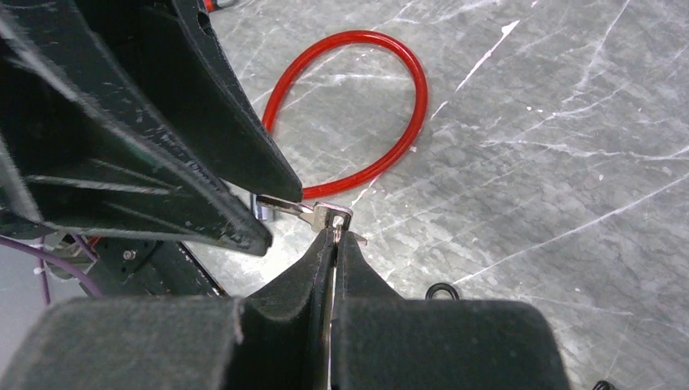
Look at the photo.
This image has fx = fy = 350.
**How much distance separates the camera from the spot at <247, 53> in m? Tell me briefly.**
Estimated at 0.436 meters.

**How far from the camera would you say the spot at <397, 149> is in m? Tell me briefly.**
0.368 meters, roughly.

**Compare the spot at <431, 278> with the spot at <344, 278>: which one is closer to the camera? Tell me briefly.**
It looks like the spot at <344, 278> is nearer.

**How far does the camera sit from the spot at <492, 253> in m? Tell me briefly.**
The spot at <492, 253> sits about 0.340 meters away.

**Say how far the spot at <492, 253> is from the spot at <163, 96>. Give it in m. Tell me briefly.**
roughly 0.309 meters

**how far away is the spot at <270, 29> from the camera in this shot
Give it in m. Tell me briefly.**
Looks like 0.434 meters.

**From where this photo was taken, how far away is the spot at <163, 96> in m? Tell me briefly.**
0.135 meters from the camera.

